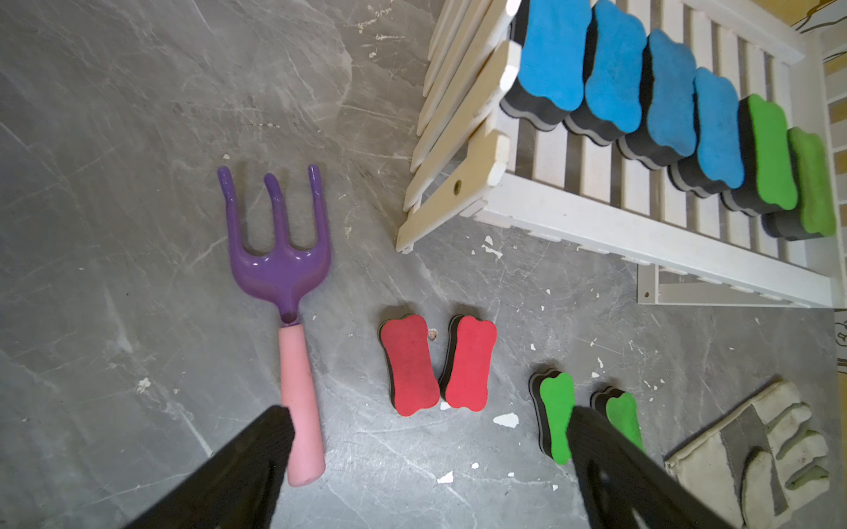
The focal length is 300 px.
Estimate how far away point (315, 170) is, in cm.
24.1
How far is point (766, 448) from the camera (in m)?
0.361
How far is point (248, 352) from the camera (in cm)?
22.2
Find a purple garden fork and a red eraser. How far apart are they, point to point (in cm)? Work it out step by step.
Purple garden fork: pixel (278, 276), depth: about 22.6 cm
Red eraser: pixel (404, 335), depth: about 23.9 cm
Difference in the image plane: about 10.6 cm
Depth difference = 23.9 - 22.6 = 1.3 cm
Total distance = sqrt(difference in the image plane^2 + depth difference^2) = sqrt(10.6^2 + 1.3^2) = 10.7 cm
